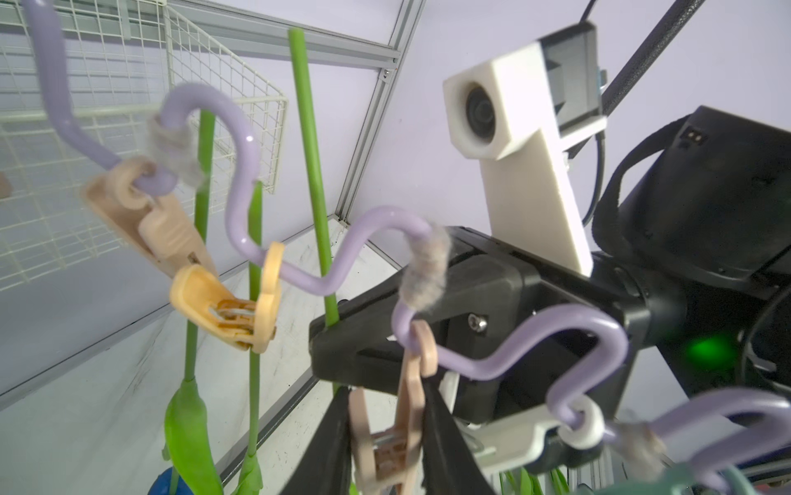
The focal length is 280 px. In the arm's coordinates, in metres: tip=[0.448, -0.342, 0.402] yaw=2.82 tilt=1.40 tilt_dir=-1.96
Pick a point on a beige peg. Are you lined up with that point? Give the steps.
Beige peg: at (376, 454)
Spot straight below the gripper: below the image
Gap right in the image ≈ -0.005 m
Gap up in the image ≈ -0.016 m (measured parallel to the ground, though from here the point appears above the landing spot)
Image right, in the arm's axes = (cos(yaw), sin(yaw)) = (cos(2.82), sin(2.82)) = (-0.949, 0.316)
Image up, in the arm's axes = (-sin(yaw), cos(yaw)) = (-0.316, -0.949)
Move = gap right * image right + gap up * image up = -0.005 * (-0.949, 0.316) + (-0.016) * (-0.316, -0.949) = (0.010, 0.014) m
New position = tip + move = (0.448, -0.342) + (0.010, 0.014) = (0.458, -0.328) m
Length of the move = sqrt(0.010^2 + 0.014^2) = 0.017 m
Lined up (within 0.02 m)? 0.017 < 0.02, so yes
